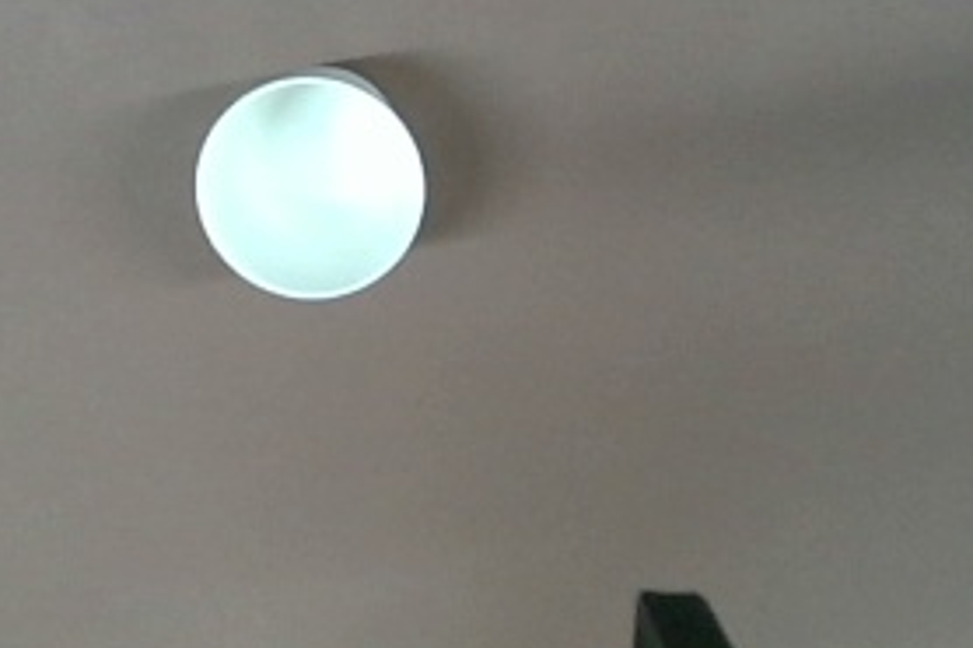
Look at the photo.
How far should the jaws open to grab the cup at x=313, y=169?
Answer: 0.082 metres
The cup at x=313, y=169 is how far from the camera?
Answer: 0.493 metres
